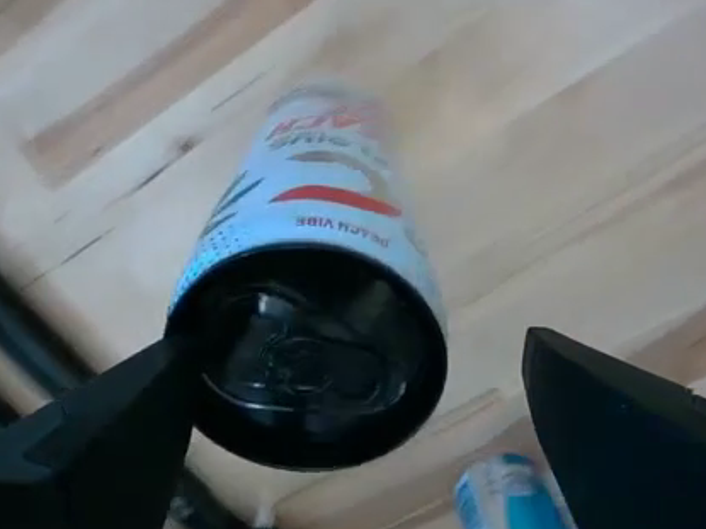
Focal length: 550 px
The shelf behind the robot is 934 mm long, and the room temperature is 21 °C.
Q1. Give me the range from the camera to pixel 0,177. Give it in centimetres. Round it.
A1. Close to 24 cm.

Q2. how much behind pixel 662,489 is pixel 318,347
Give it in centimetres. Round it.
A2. 3 cm.

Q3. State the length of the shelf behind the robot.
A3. 934 mm

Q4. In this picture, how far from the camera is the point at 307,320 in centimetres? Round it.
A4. It's roughly 10 cm from the lens.

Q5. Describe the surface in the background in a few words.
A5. light wooden surface

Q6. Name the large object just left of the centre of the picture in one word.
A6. can

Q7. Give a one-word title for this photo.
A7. Beverage

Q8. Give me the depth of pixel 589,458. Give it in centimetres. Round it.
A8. About 9 cm.

